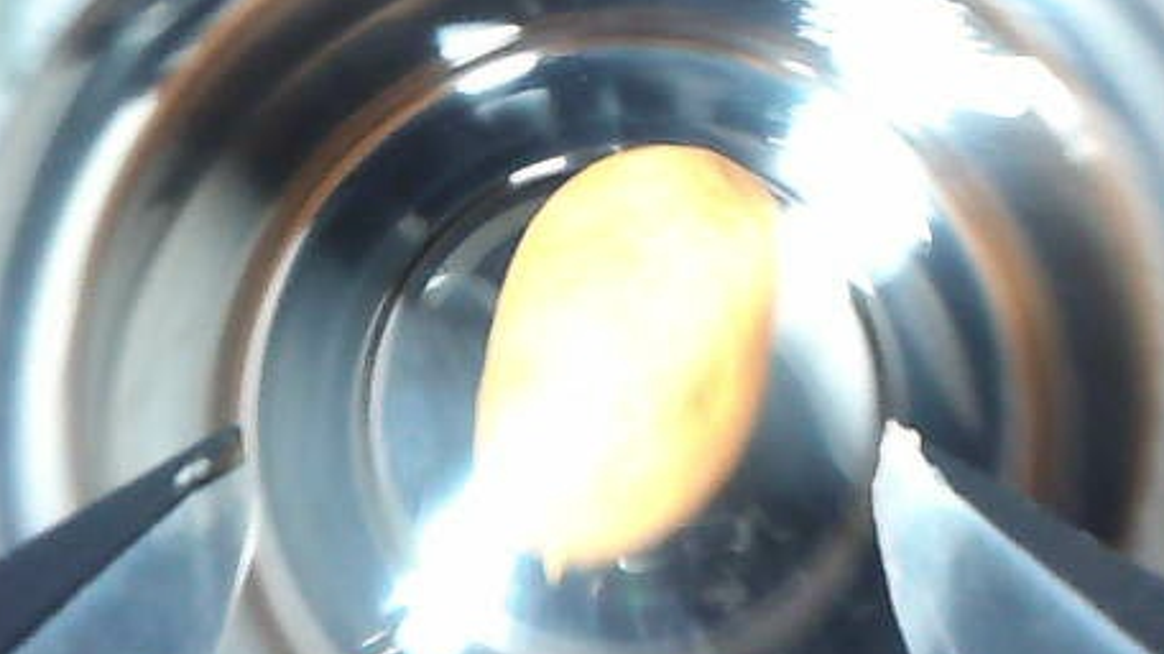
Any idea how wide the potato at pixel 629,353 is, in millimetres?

Approximately 58 millimetres.

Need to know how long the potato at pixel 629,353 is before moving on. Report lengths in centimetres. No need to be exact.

I'd put the potato at pixel 629,353 at 9 centimetres.

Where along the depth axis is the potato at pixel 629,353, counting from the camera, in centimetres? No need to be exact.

22 centimetres, roughly.

